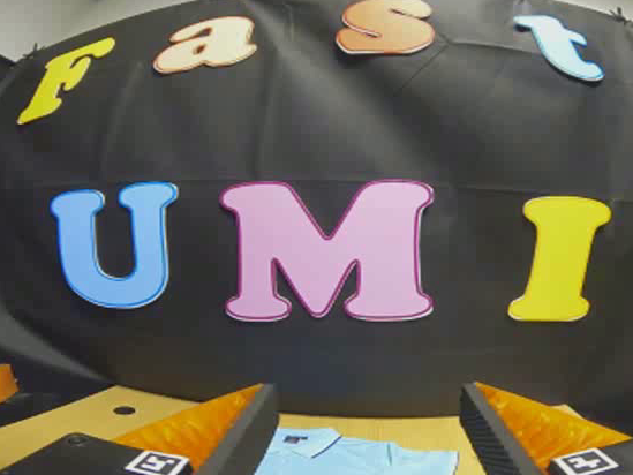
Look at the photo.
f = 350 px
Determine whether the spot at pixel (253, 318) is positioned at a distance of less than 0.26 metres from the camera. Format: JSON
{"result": false}

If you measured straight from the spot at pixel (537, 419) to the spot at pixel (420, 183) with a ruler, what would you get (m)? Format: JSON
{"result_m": 0.517}

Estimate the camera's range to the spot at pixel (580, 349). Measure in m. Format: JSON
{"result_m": 0.543}

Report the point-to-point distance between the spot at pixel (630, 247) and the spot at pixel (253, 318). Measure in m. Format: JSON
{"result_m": 0.794}

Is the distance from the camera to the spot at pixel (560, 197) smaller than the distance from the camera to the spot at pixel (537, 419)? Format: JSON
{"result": false}

